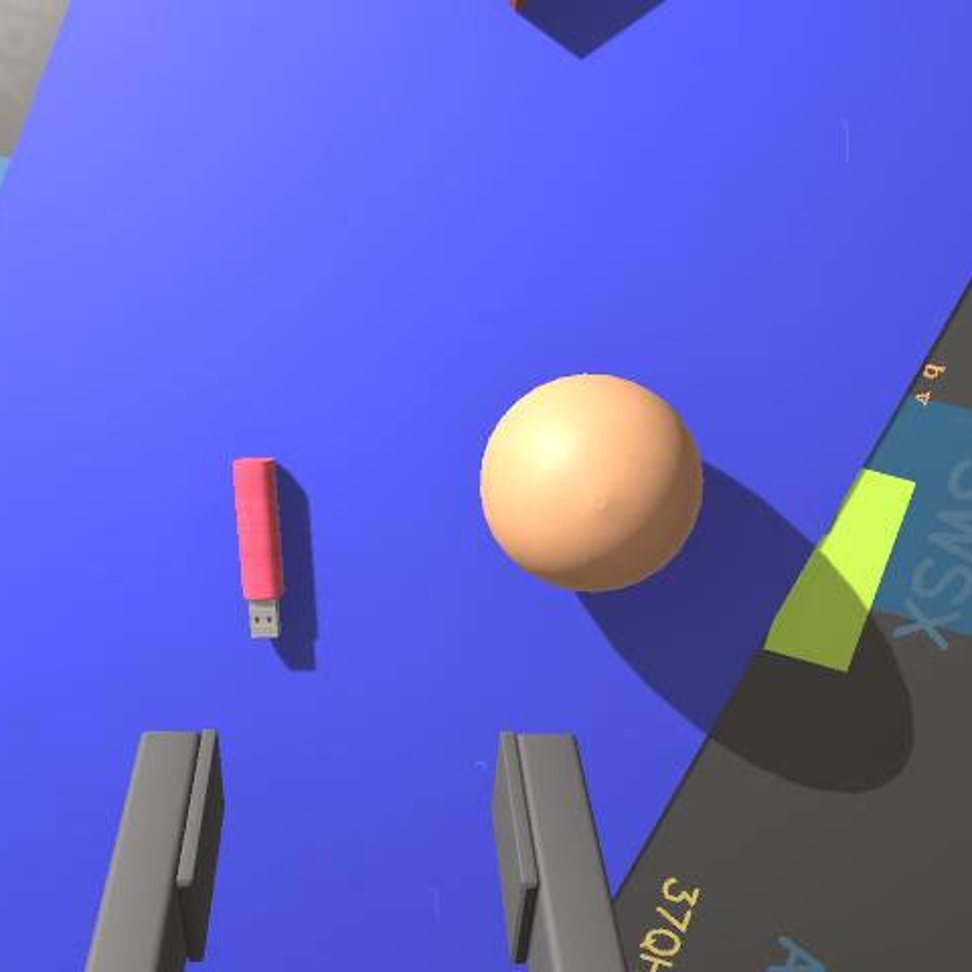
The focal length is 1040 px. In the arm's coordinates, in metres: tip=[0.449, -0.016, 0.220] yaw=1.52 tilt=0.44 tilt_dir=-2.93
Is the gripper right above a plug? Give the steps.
Plug: pixel (260, 543)
Going straight down, the gripper lands at: (436, 501)
Gap right in the picture ≈ -0.050 m
Gap up in the picture ≈ -0.012 m
Picture right, in the arm's axes = (cos(yaw), sin(yaw)) = (cos(1.52), sin(1.52)) = (0.051, 0.999)
Picture up, in the arm's axes = (-sin(yaw), cos(yaw)) = (-0.999, 0.051)
Move = gap right × picture right + gap up × picture up = -0.050 × (0.051, 0.999) + (-0.012) × (-0.999, 0.051) = (0.009, -0.051) m
Goal = tip + move = (0.449, -0.016) + (0.009, -0.051) = (0.458, -0.067) m
Distance to move = √(0.009² + (-0.051)²) = 0.052 m
Lined up (within 0.02 m)? 0.052 ≥ 0.02, so no
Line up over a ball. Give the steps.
Ball: pixel (592, 482)
Going straight down, the gripper lands at: (436, 501)
Gap right in the picture ≈ 0.038 m
Gap up in the picture ≈ 0.015 m
Picture right, in the arm's axes = (cos(yaw), sin(yaw)) = (cos(1.52), sin(1.52)) = (0.051, 0.999)
Picture up, in the arm's axes = (-sin(yaw), cos(yaw)) = (-0.999, 0.051)
Move = gap right × picture right + gap up × picture up = 0.038 × (0.051, 0.999) + 0.015 × (-0.999, 0.051) = (-0.013, 0.039) m
Goal = tip + move = (0.449, -0.016) + (-0.013, 0.039) = (0.436, 0.023) m
Distance to move = √((-0.013)² + 0.039²) = 0.041 m
Already lined up (within 0.02 m)? 0.041 ≥ 0.02, so no
